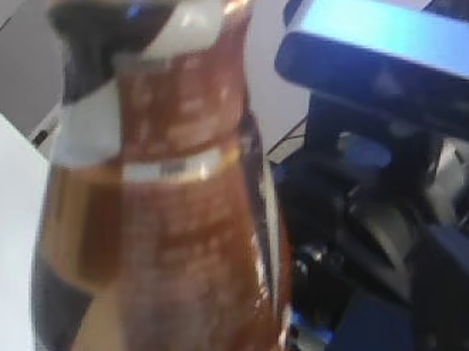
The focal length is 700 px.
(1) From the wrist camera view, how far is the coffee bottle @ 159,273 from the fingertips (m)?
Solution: 0.012 m from the fingertips.
